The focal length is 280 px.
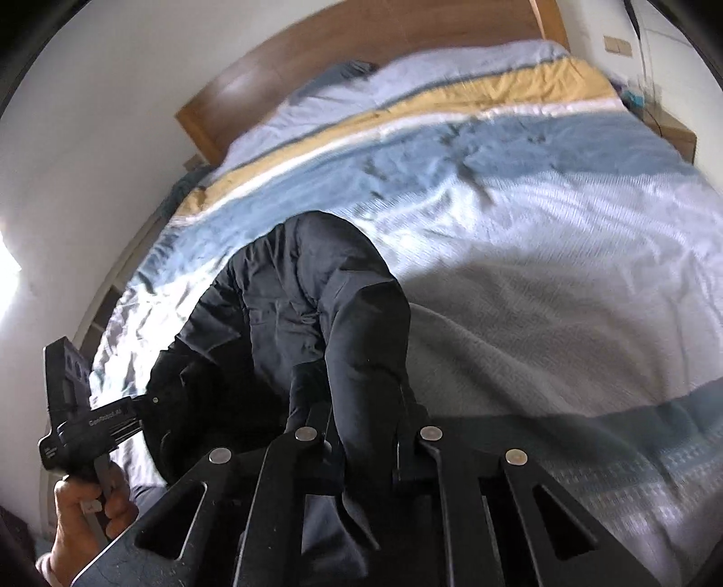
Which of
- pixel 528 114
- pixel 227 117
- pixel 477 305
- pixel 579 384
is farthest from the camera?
pixel 227 117

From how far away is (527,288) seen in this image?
0.747ft

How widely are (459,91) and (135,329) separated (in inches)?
43.51

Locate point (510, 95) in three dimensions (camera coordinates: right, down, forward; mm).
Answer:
(385, -572, 514)

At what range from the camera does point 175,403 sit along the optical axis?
17.2 cm

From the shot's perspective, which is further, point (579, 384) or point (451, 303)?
point (451, 303)

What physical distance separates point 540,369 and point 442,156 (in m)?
0.394

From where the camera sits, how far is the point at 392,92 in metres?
0.650

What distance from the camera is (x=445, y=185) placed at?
1.191 feet

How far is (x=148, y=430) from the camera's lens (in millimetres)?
151

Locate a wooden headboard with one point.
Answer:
(363,54)

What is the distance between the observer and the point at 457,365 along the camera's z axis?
214 mm

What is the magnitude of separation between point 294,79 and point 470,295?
1.221 metres

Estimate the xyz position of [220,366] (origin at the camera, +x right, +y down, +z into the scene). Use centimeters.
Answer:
(-12.6, 5.0, 21.1)

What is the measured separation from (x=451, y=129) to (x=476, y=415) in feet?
1.864

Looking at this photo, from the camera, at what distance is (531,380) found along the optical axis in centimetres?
18.0

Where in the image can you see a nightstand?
(673,131)

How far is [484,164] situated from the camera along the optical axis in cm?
37.1

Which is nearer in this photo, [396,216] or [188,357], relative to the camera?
[188,357]
